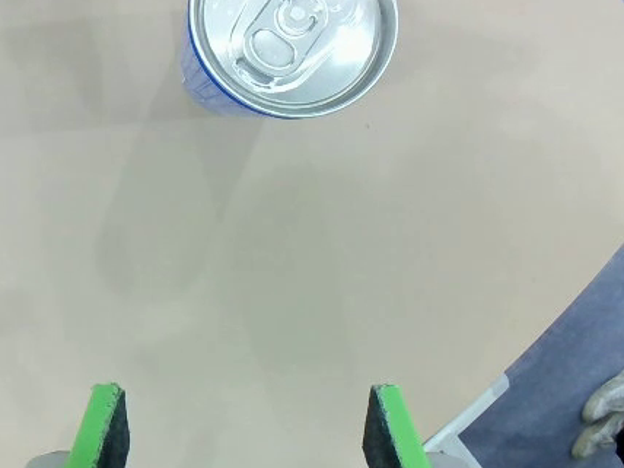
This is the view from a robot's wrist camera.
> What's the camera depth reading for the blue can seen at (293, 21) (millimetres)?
124 mm.
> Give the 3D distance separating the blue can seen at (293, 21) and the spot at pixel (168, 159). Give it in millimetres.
140 mm.
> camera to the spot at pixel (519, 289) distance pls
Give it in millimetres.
318 mm.
